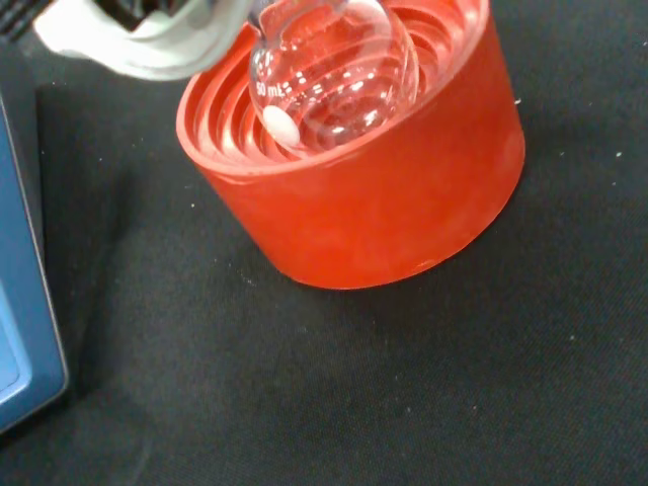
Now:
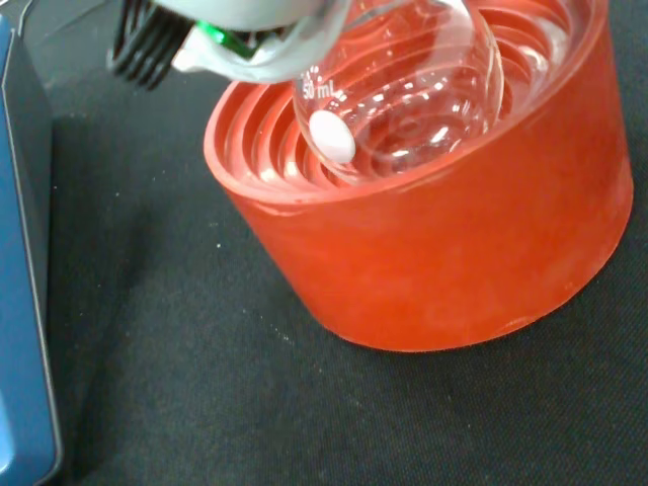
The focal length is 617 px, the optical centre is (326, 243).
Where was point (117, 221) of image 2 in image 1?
[102, 183]
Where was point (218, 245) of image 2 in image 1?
[192, 205]
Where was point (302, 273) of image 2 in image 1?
[258, 228]
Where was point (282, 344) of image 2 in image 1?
[247, 286]
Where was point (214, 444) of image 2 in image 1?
[192, 365]
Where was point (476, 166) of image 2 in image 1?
[383, 146]
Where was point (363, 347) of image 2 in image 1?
[311, 287]
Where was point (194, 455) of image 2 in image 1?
[177, 373]
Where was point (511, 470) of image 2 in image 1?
[415, 372]
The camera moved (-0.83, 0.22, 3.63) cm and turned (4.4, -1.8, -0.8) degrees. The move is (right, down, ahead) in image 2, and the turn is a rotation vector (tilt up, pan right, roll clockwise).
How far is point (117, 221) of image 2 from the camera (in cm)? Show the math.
Match in image 1: (102, 183)
Lens distortion: small
With the camera's turn undone = (102, 183) rotated by (-4.4, 1.8, 0.8) degrees = (125, 228)
Shift in x = 125 − 117 = 8 px, too small to triangulate
Depth ≈ 24.2 cm
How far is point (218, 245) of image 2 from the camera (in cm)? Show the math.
Match in image 1: (192, 205)
Lens distortion: small
With the camera's turn undone = (192, 205) rotated by (-4.4, 1.8, 0.8) degrees = (213, 251)
Shift in y = 251 − 245 = 6 px, too small to triangulate
Depth ≈ 20.6 cm
